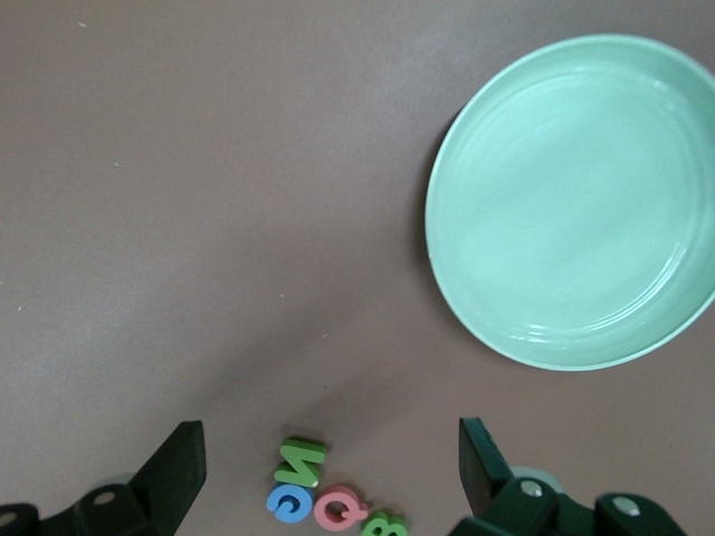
Range to the pale green plate @ (575, 202)? Tell me briefly. Seen from the camera, the pale green plate @ (575, 202) lies at a depth of 0.277 m.
Range to the point at (349, 398)? Tell me briefly. Seen from the camera, the point at (349, 398) lies at a depth of 0.303 m.
Range to the point at (318, 379)? Tell me briefly. Seen from the camera, the point at (318, 379) lies at a depth of 0.300 m.
Range to the point at (441, 393)? Tell me briefly. Seen from the camera, the point at (441, 393) lies at a depth of 0.304 m.
Range to the point at (293, 380)? Tell me briefly. Seen from the camera, the point at (293, 380) lies at a depth of 0.300 m.
